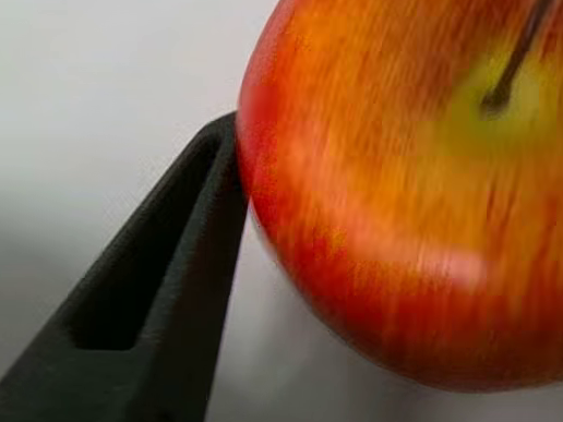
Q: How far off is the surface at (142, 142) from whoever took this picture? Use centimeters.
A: 17.2
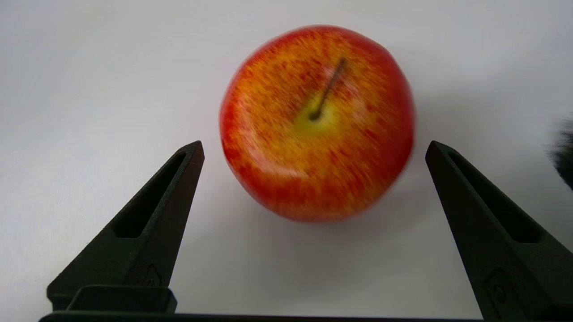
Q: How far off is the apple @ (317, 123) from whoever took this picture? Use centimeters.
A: 11.1
